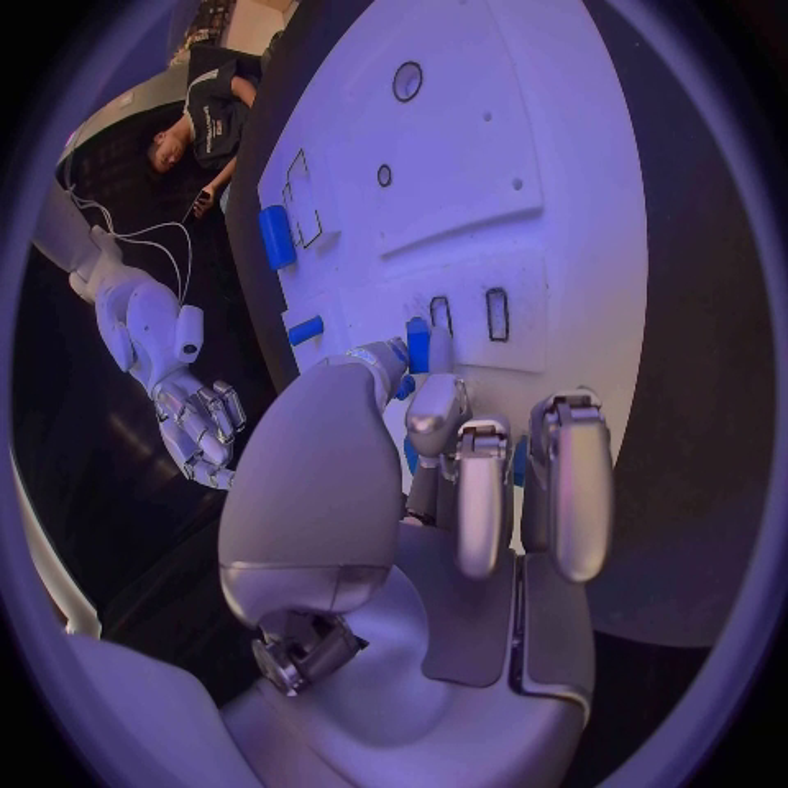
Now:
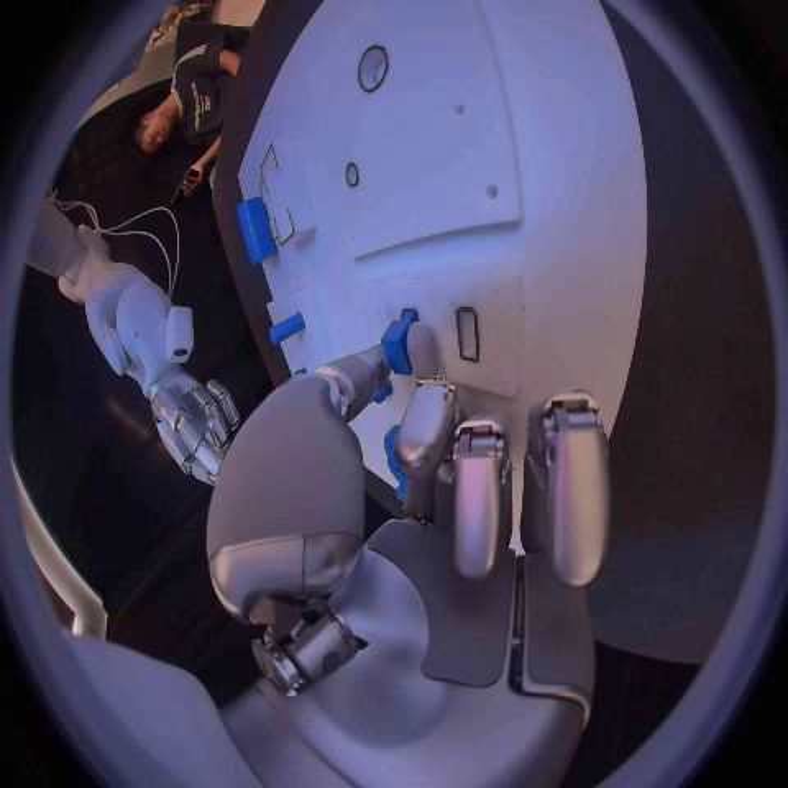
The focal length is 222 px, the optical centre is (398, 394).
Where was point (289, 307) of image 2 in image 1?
[307, 312]
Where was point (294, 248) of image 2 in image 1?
[316, 253]
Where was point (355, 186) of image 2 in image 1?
[387, 185]
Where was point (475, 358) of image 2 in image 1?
[504, 338]
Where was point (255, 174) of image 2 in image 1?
[278, 182]
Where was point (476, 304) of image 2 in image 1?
[506, 284]
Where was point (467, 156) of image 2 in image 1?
[494, 156]
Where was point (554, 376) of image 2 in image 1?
[578, 348]
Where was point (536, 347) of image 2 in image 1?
[560, 322]
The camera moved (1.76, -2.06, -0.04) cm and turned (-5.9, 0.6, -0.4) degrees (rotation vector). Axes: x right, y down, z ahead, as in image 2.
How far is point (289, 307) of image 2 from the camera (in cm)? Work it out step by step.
Same point in image 1: (307, 312)
Lens distortion: too large to triangulate
Depth ≈ 23.0 cm
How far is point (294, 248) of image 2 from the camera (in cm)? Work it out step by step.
Same point in image 1: (316, 253)
Lens distortion: too large to triangulate
Depth ≈ 18.9 cm
